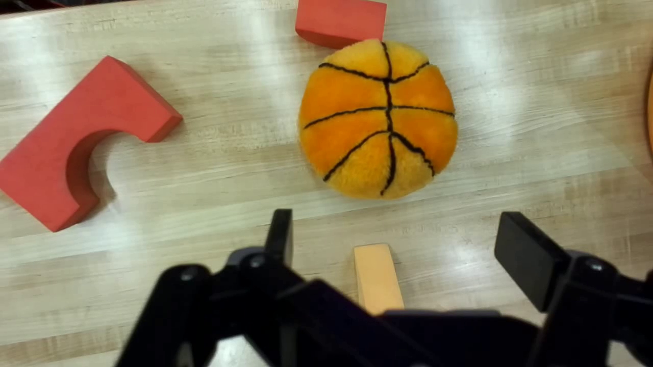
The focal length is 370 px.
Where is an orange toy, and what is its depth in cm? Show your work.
Pixel: (112, 103)
Edge pixels: (23, 207), (147, 84)
Span in pixels = sqrt((147 - 23)^2 + (207 - 84)^2) = 175 px
Real span ≈ 15.2 cm
Depth = focal length * real span / span in pixels = 370 * 15.2 / 175 = 32.1 cm
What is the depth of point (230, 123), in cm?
36.6
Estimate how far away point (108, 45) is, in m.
0.350
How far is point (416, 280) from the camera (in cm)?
40.0
